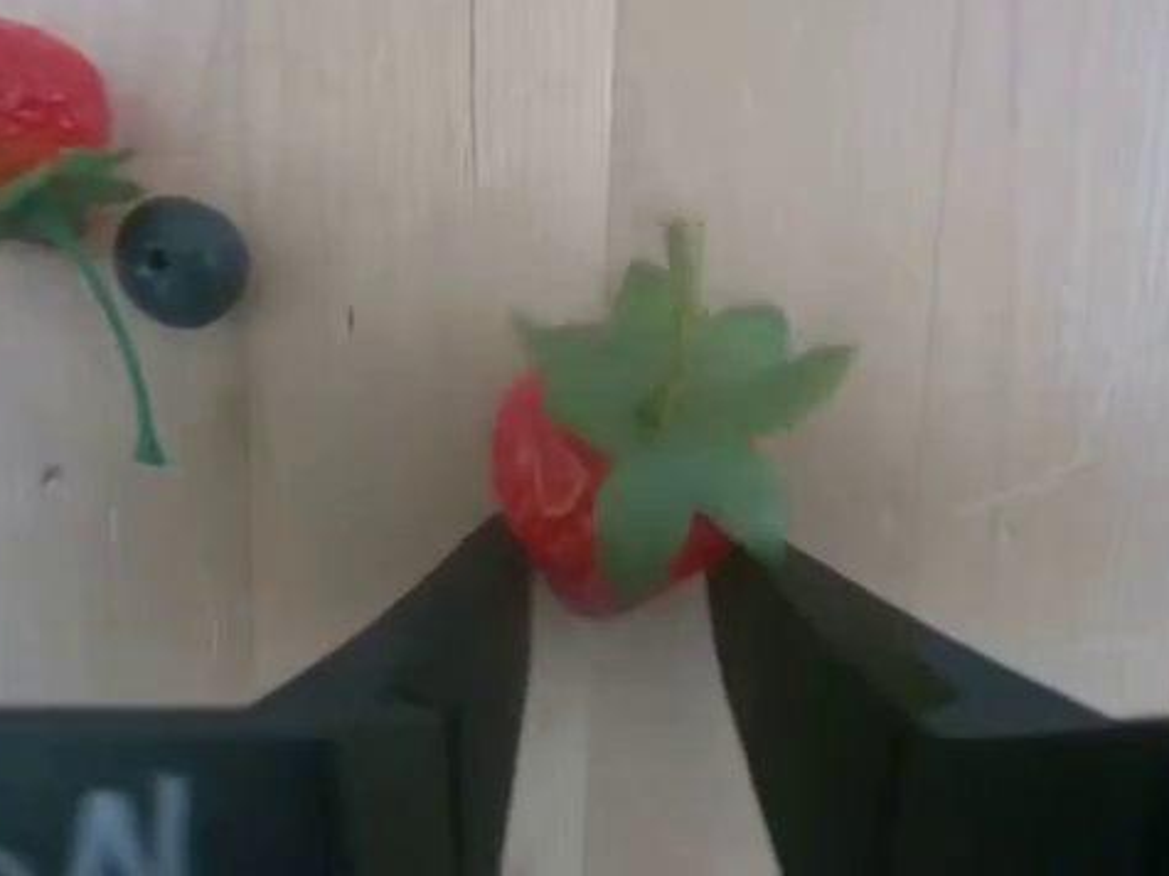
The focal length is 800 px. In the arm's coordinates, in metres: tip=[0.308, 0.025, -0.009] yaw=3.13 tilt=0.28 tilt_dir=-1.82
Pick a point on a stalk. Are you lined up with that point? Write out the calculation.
Stalk: pixel (685, 266)
Where the gripper would land: (626, 563)
Error right in the picture ≈ 0.008 m
Error up in the picture ≈ 0.040 m
Picture right, in the arm's axes = (cos(yaw), sin(yaw)) = (cos(3.13), sin(3.13)) = (-1.000, 0.012)
Picture up, in the arm's axes = (-sin(yaw), cos(yaw)) = (-0.012, -1.000)
Move = error right · picture right + error up · picture up = 0.008 · (-1.000, 0.012) + 0.040 · (-0.012, -1.000) = (-0.008, -0.040) m
New position = tip + move = (0.308, 0.025) + (-0.008, -0.040) = (0.300, -0.015) m
Distance to move = √((-0.008)² + (-0.040)²) = 0.041 m
Lined up (within 0.02 m)? 0.041 ≥ 0.02, so no
